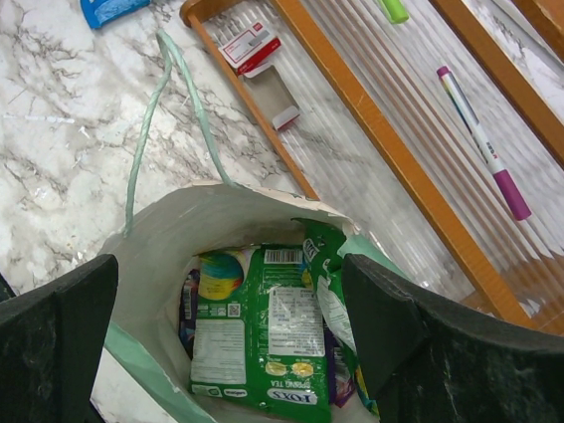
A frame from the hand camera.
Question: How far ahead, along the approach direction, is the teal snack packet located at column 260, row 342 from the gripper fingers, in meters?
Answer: 0.05 m

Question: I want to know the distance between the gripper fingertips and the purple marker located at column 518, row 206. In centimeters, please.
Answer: 27 cm

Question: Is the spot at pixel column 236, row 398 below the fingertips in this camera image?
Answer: Yes

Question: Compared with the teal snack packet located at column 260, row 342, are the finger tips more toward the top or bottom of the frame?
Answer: Top

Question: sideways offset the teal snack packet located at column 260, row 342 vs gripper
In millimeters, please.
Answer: Right: 19 mm

